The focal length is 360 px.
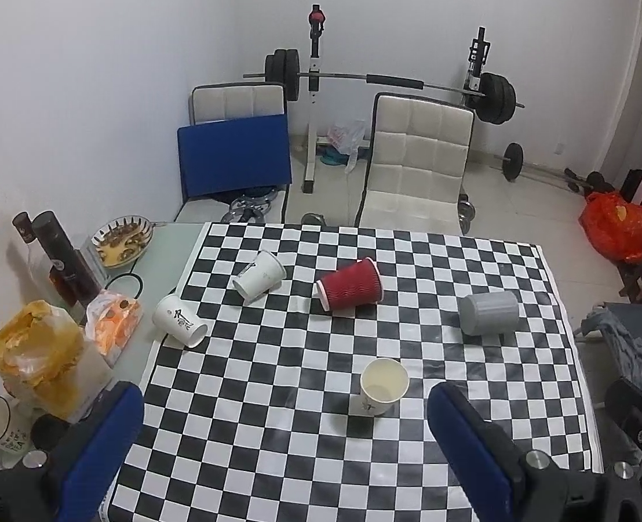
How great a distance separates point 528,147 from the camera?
2484 millimetres

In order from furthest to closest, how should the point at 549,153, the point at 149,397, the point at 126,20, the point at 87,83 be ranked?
the point at 549,153 → the point at 126,20 → the point at 87,83 → the point at 149,397

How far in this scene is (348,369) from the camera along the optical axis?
2.021ft

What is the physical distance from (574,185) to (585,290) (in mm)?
1315

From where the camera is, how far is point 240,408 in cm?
55.5

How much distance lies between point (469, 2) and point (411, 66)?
2.179 feet

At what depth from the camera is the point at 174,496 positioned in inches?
17.11

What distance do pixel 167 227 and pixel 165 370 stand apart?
41.3 centimetres

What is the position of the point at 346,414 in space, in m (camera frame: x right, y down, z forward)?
(0.047, 0.256, 0.557)

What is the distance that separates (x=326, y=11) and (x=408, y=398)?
87.32 inches

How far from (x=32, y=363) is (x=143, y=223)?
21.93 inches

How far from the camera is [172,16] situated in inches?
40.81

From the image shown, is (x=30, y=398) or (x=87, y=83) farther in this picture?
(x=87, y=83)

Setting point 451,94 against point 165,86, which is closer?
point 165,86

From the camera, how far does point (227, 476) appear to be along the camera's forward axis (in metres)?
0.470

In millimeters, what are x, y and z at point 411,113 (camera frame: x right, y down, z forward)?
(362, -577, 1285)

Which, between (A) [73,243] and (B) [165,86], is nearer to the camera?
(A) [73,243]

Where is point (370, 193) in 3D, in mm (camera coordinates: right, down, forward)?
(213, -287, 1492)

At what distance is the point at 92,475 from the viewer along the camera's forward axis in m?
0.067

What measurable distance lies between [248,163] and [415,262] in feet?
2.921

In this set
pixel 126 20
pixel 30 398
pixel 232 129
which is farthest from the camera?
pixel 232 129

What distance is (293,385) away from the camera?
59.1 centimetres

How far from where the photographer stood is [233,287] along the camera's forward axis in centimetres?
73.4
